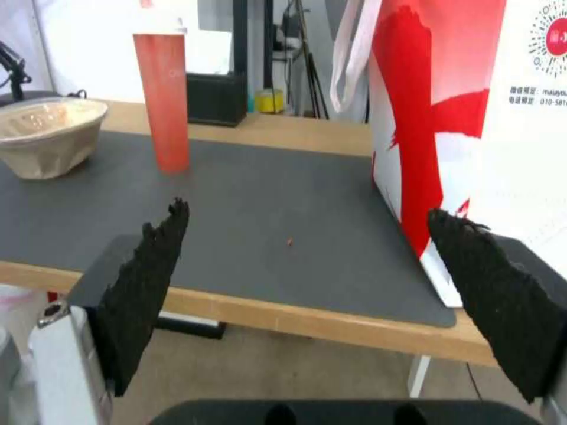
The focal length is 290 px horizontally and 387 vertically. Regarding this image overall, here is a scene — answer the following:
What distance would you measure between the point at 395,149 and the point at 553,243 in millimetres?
158

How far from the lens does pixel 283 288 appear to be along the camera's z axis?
0.31m

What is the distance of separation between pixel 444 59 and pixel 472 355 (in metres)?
0.20

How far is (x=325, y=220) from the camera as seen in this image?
41.4 centimetres

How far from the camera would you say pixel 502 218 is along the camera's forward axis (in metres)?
0.26

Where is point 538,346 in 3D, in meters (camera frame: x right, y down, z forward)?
(0.068, 0.027, 0.075)

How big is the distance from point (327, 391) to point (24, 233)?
3.323 ft

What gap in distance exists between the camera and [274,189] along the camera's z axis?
0.48 metres

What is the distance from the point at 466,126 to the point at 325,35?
106.35 inches

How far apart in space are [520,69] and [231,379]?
1.12 metres

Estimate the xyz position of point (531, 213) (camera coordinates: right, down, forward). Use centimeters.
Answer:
(22.2, 0.2, 25.4)

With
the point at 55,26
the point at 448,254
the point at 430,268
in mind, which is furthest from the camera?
the point at 55,26

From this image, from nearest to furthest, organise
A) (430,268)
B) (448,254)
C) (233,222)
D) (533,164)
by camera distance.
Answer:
(448,254) → (533,164) → (430,268) → (233,222)

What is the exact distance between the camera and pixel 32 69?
934mm

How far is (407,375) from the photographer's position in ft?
3.79

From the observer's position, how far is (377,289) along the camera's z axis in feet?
1.01

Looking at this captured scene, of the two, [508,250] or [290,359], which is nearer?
[508,250]

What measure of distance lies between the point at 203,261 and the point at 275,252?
0.09 m

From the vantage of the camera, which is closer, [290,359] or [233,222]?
[233,222]

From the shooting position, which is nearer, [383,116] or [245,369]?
[383,116]

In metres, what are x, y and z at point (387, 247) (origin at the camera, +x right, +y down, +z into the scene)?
(0.132, 0.035, 0.367)

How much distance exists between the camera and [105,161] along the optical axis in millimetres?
544

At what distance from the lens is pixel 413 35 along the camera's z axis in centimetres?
27.4
